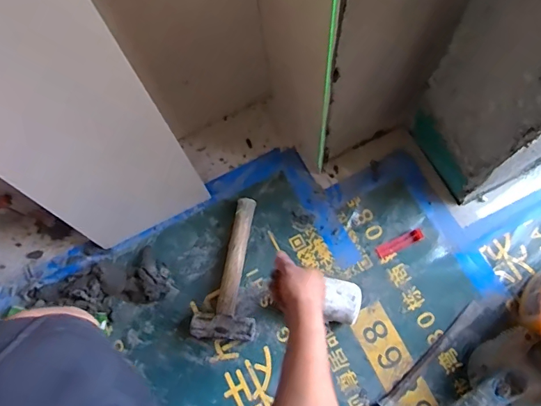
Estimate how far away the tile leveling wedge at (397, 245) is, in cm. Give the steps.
Edges: (377, 255), (422, 232)
Physical span across the line of sight ≈ 9.2 cm
Span in the image = sqrt((422 - 377)^2 + (255 - 232)^2) = 51 px
Focal length ≈ 430 px
Depth = focal length * physical span / span in the image = 430 * 9.2 / 51 = 77.6 cm
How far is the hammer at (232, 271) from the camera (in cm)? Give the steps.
Edges: (241, 197), (239, 341)
Physical span across the line of sight ≈ 25.0 cm
Span in the image = sqrt((241 - 239)^2 + (341 - 197)^2) = 144 px
Depth = focal length * physical span / span in the image = 430 * 25.0 / 144 = 74.7 cm
